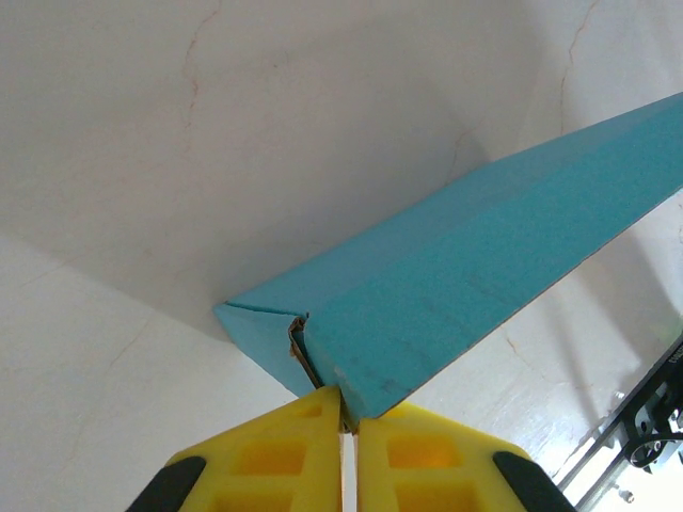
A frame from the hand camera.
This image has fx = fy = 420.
### Which of the point at column 244, row 185 and the point at column 447, row 445 is at the greater distance from the camera?
The point at column 244, row 185.

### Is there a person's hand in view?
No, there isn't.

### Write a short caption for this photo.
Gripper at the corner of a cardboard box

### Is the gap between the camera and the point at column 191, row 136 smaller than 88 millimetres?
No.

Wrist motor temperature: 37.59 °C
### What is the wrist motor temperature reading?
The wrist motor temperature is 37.59 °C.

### Is the box located at column 448, row 277 nearer to the point the photo was taken from than the point at column 63, row 173?
Yes.

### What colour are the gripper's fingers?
The gripper's fingers are yellow.

### How far off is the point at column 255, row 142 from whoever took this picture, in millimeters? No need to be exact. Write numbers in words.
Two hundred fifteen millimetres.

